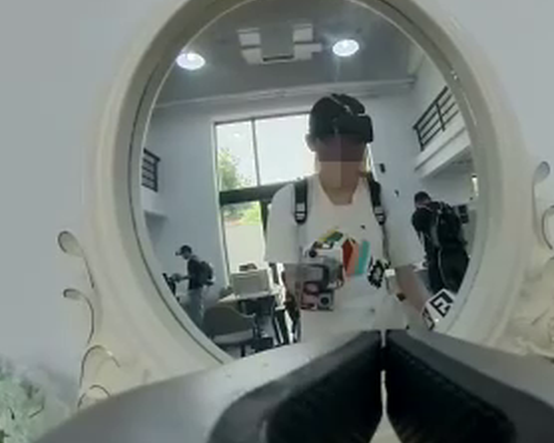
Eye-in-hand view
How far would I have to move to get from the point at (x=519, y=226) to the point at (x=146, y=286) in a straight line, in centimetres? Round it. Use a full sentence.
The straight-line distance between the point at (x=519, y=226) and the point at (x=146, y=286) is 43 centimetres.
Would you say the point at (x=469, y=100) lies more than 60 centimetres from where the camera is?
nope
Distance from the point at (x=411, y=4) to the point at (x=132, y=308), in centimetres? Round it. Use a full sentence.
The distance separating the point at (x=132, y=308) and the point at (x=411, y=4) is roughly 52 centimetres.
How far apart are the point at (x=138, y=26) and the point at (x=469, y=100) in real space, point to point, in centimetres? Round it. Use a full sentence.
Measured point to point, the point at (x=138, y=26) and the point at (x=469, y=100) are 46 centimetres apart.
distance camera the point at (x=146, y=286)
In centimetres, please. Round it. Use a full sentence.
Seen from the camera, the point at (x=146, y=286) lies at a depth of 33 centimetres.
For this image, determine the depth of the point at (x=503, y=318). In centimetres, please. Round it. Use a full sentence.
Along the camera's viewing axis, the point at (x=503, y=318) is 28 centimetres out.
How far from the camera would you say the point at (x=519, y=226) is, in centimetres? Round it. Use a full sentence.
The picture puts the point at (x=519, y=226) at a depth of 28 centimetres.
Estimate how far from the lens the point at (x=138, y=26) is. In centimetres, please. Round it. Use a full sentence.
In this image, the depth of the point at (x=138, y=26) is roughly 36 centimetres.
